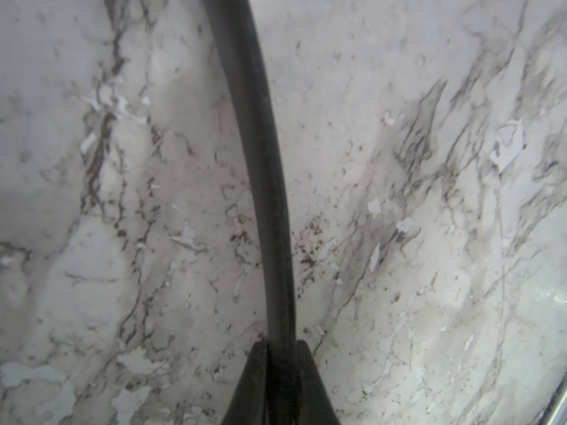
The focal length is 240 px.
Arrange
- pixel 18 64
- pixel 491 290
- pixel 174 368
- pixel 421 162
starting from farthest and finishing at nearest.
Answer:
pixel 491 290, pixel 421 162, pixel 174 368, pixel 18 64

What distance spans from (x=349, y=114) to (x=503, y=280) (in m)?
0.14

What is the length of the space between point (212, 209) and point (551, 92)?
18.4 centimetres

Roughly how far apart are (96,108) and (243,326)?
8.8 centimetres

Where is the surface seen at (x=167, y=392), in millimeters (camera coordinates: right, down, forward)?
(-46, 66, 91)

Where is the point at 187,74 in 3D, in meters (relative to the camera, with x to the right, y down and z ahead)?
(-0.032, -0.042, 0.078)

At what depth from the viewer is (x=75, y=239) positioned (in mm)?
74

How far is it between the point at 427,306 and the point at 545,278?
0.315 ft

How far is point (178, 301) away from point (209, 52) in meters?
0.08

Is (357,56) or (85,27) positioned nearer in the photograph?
(85,27)

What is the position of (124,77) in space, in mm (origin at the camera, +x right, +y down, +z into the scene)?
(-49, -39, 72)

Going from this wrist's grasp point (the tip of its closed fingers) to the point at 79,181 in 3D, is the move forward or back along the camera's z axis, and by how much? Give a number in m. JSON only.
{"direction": "back", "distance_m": 0.022}

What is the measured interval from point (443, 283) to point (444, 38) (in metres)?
0.11

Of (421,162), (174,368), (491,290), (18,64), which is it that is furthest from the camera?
(491,290)

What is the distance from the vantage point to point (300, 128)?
0.09 meters

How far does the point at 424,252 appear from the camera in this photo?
12.1 centimetres

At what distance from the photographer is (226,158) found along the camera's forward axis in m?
0.09

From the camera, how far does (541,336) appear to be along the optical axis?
16.5 centimetres

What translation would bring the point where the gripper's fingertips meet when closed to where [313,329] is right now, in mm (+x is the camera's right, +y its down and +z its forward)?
(16, -3, 13)

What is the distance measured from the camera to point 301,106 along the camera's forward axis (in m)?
0.09

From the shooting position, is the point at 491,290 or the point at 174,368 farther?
the point at 491,290

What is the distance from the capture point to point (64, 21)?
66 mm

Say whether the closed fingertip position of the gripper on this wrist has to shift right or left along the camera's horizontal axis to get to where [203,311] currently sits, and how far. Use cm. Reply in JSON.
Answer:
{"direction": "left", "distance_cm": 2.8}

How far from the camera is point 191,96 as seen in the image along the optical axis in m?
0.08

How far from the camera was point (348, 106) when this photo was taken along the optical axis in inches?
3.81

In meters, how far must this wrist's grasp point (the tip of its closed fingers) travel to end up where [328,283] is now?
0.03

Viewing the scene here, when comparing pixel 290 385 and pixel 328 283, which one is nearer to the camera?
pixel 290 385
